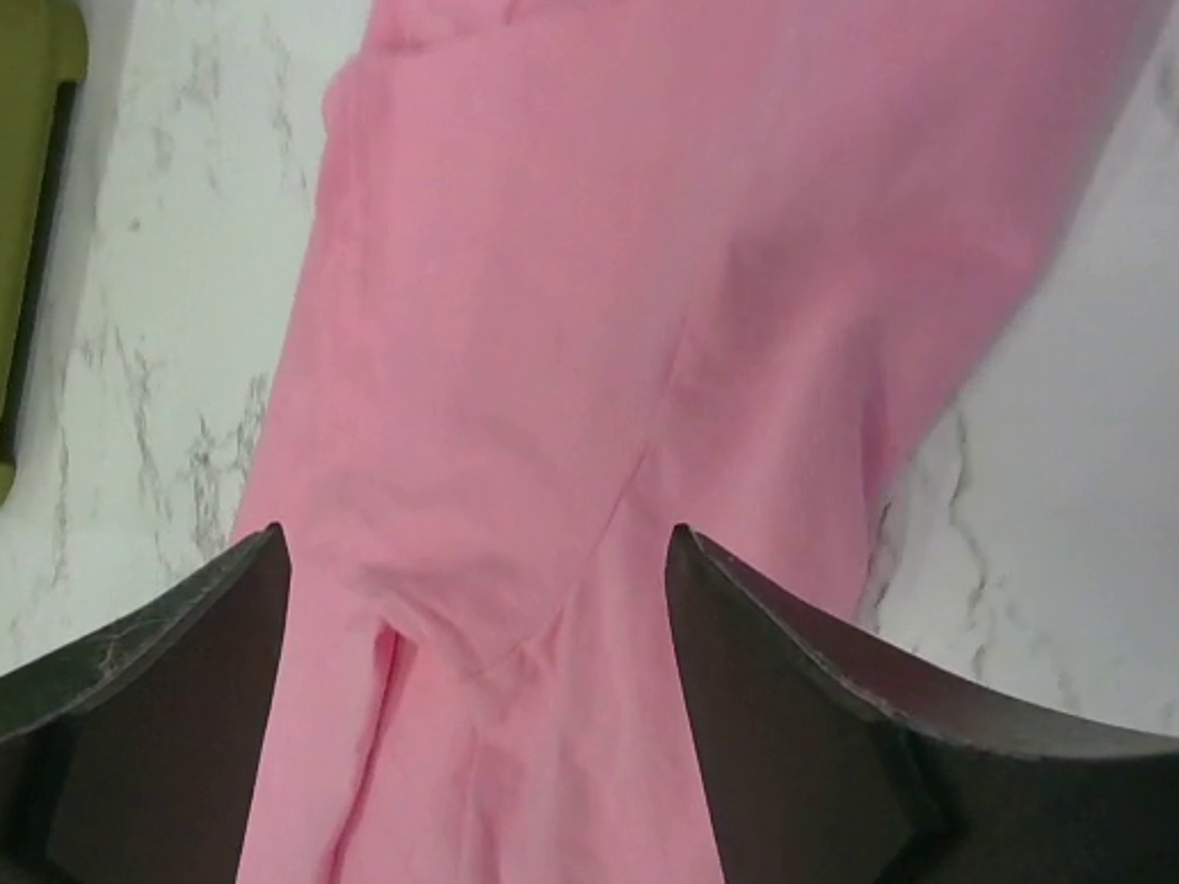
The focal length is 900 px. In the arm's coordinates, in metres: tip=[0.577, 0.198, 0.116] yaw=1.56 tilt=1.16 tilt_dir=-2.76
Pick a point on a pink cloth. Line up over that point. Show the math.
Pink cloth: pixel (677, 231)
Spot straight below the gripper: (744, 549)
Gap right in the picture ≈ -0.014 m
Gap up in the picture ≈ 0.086 m
Picture right, in the arm's axes = (cos(yaw), sin(yaw)) = (cos(1.56), sin(1.56)) = (0.011, 1.000)
Picture up, in the arm's axes = (-sin(yaw), cos(yaw)) = (-1.000, 0.011)
Move = gap right × picture right + gap up × picture up = -0.014 × (0.011, 1.000) + 0.086 × (-1.000, 0.011) = (-0.086, -0.013) m
New position = tip + move = (0.577, 0.198) + (-0.086, -0.013) = (0.491, 0.185) m
Length of the move = √((-0.086)² + (-0.013)²) = 0.087 m
Lined up to begin with (within 0.02 m)? 0.087 ≥ 0.02, so no
